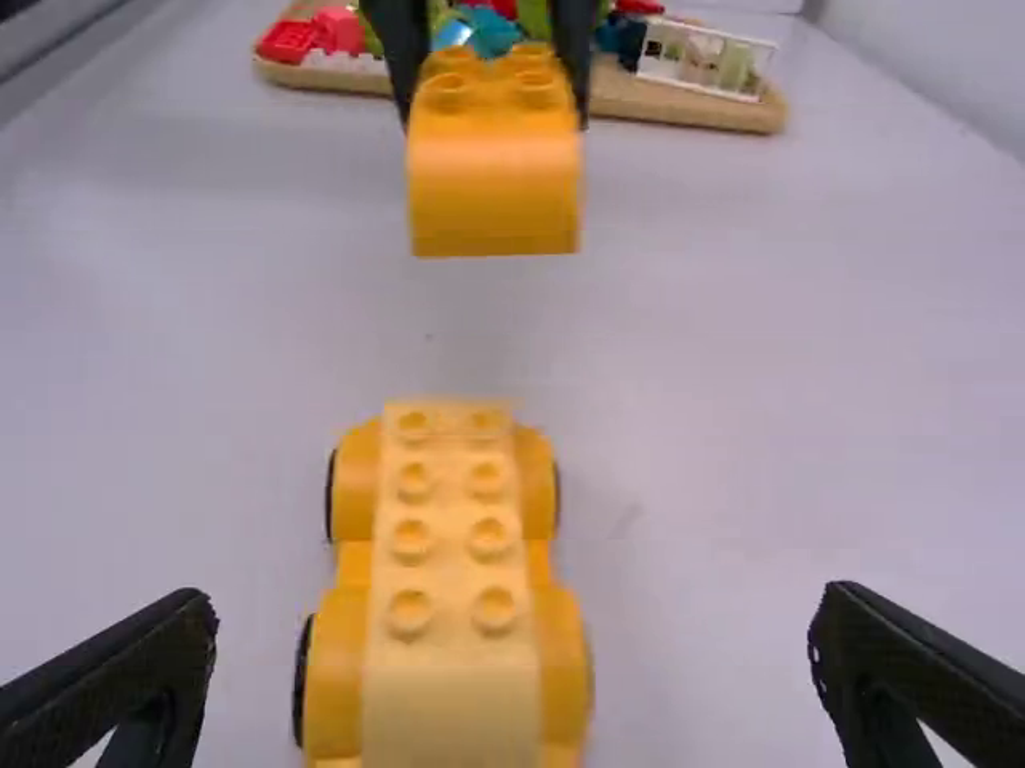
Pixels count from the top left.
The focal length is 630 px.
Judging by the image, how wide do you think the held block is?
Answer:
1.3 inches
Estimate the real-world distance between the held block at (494,168) and the wheeled car at (454,544).
Answer:
3.0 inches
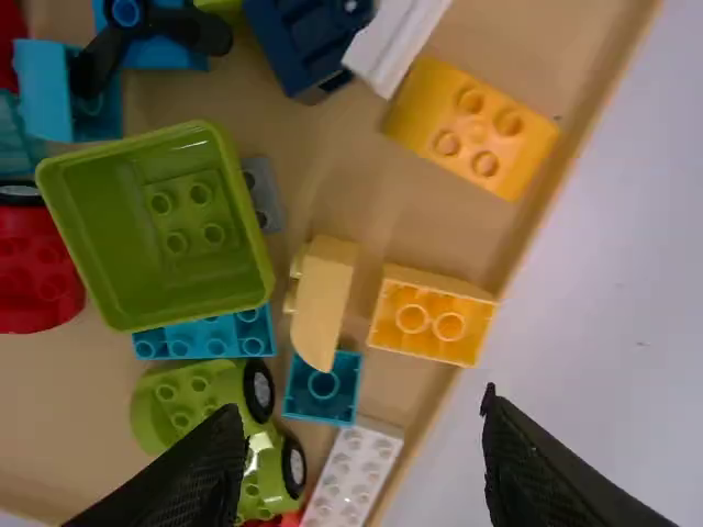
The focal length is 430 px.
Judging by the image, how wide do you think the green tub is?
Answer:
2.5 inches
Estimate the real-world distance between the pale slanted block at (323,302) and the green tub at (158,231).
Answer:
2.7 inches
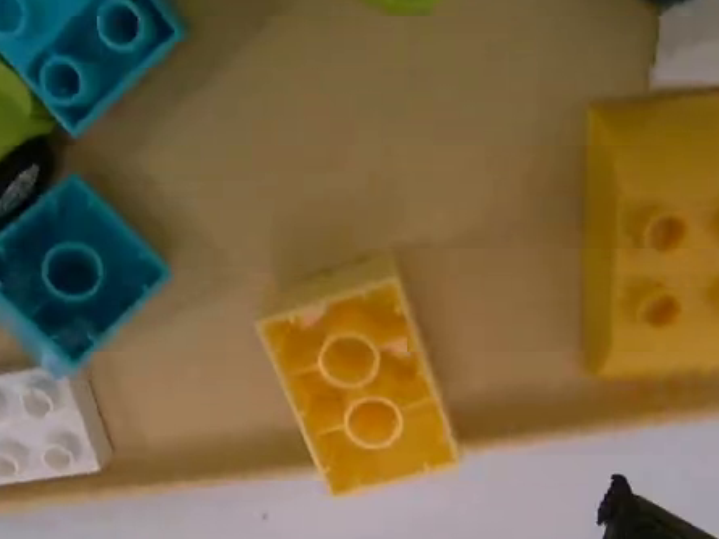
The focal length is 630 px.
Judging by the image, how wide do you think the small rectangular yellow plastic block is?
Answer:
1.2 inches
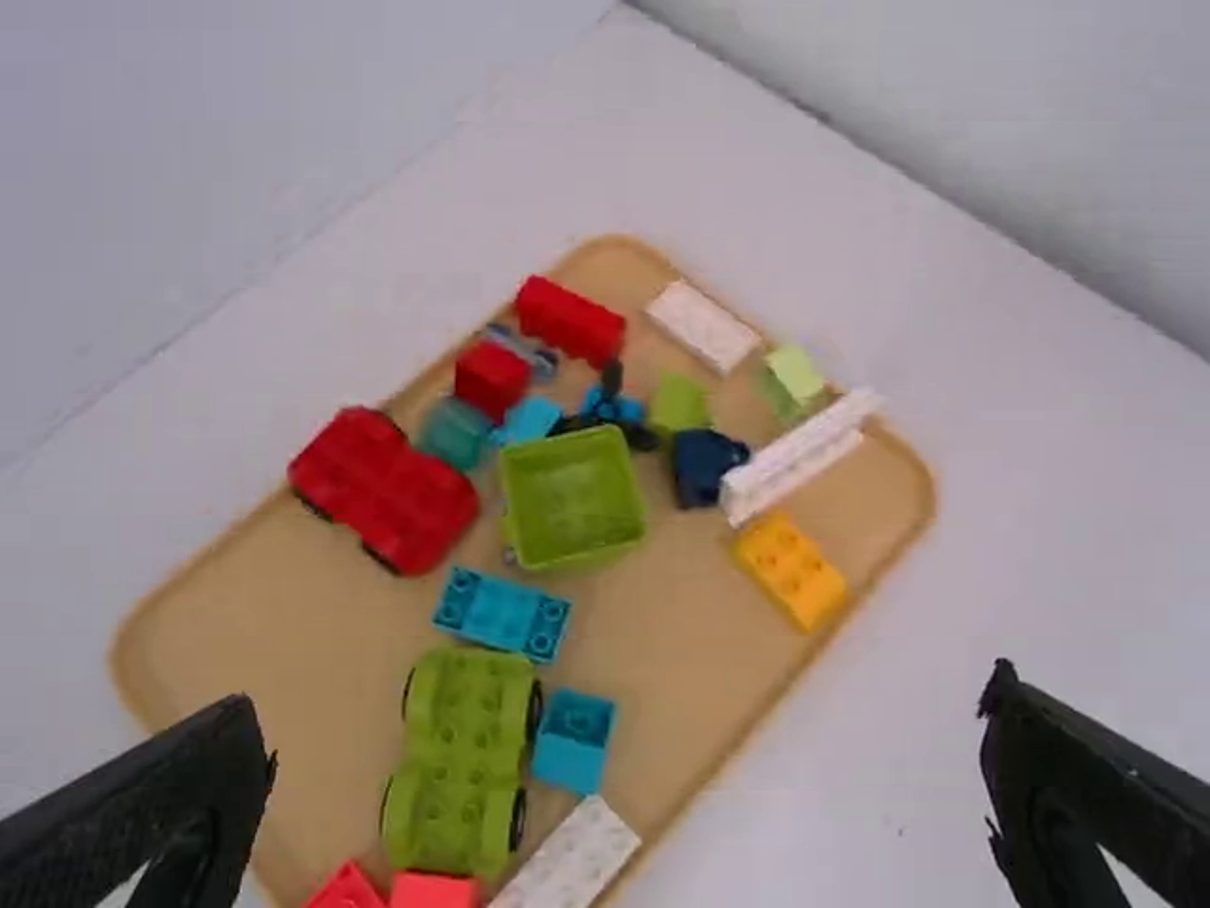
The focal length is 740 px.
Judging by the image, how wide do you think the yellow block is?
Answer:
1.4 inches
